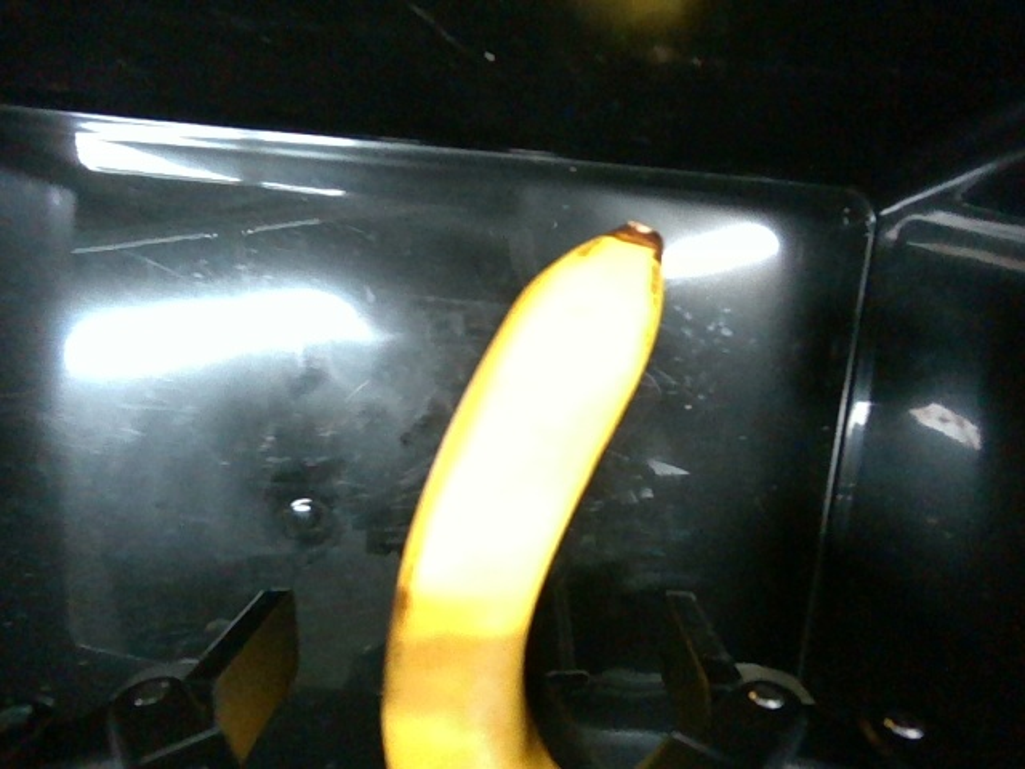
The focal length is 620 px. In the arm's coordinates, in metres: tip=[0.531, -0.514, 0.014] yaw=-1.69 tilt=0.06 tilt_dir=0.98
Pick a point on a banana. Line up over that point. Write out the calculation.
Banana: at (529, 465)
Spot straight below the gripper: (478, 626)
Gap right in the image: about 0.015 m
Gap up in the image: about 0.047 m
Image right, in the arm's axes = (cos(yaw), sin(yaw)) = (cos(-1.69), sin(-1.69)) = (-0.119, -0.993)
Image up, in the arm's axes = (-sin(yaw), cos(yaw)) = (0.993, -0.119)
Move = gap right * image right + gap up * image up = 0.015 * (-0.119, -0.993) + 0.047 * (0.993, -0.119) = (0.045, -0.020) m
Target = tip + move = (0.531, -0.514) + (0.045, -0.020) = (0.576, -0.534) m
Length of the move = sqrt(0.045^2 + (-0.020)^2) = 0.049 m
Lined up to begin with (within 0.02 m)? 0.049 >= 0.02, so no
